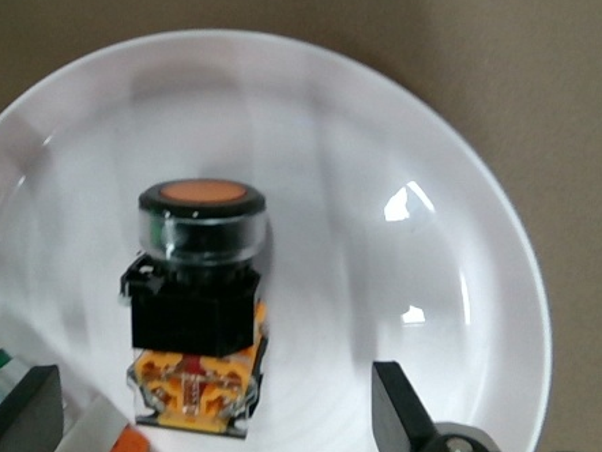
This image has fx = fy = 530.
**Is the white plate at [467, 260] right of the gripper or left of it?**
Right

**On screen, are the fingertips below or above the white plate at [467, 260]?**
Below

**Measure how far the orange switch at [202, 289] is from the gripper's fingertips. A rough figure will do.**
4 centimetres

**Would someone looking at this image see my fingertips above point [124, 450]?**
Yes

